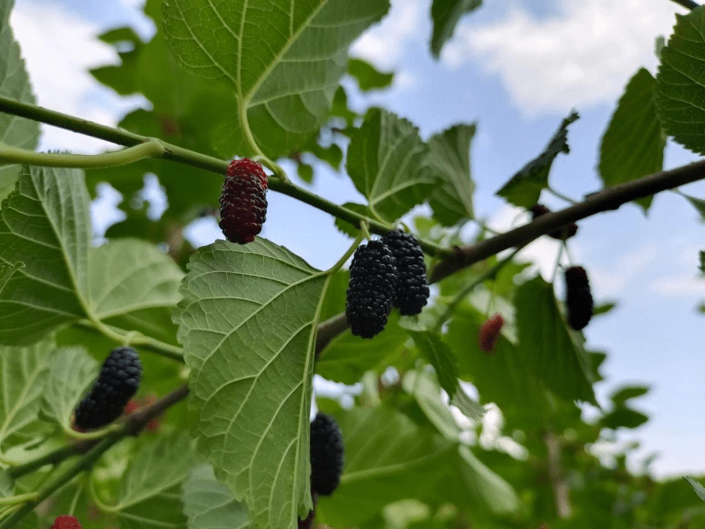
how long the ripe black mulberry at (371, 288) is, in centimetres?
2.5 cm

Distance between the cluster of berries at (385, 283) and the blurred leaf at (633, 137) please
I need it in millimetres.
161 mm

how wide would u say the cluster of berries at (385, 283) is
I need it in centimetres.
2.2 cm

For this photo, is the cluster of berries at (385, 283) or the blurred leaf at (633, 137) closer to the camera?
The cluster of berries

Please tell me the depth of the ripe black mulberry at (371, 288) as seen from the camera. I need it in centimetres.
24.0 cm

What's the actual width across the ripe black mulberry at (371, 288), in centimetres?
1.2 cm

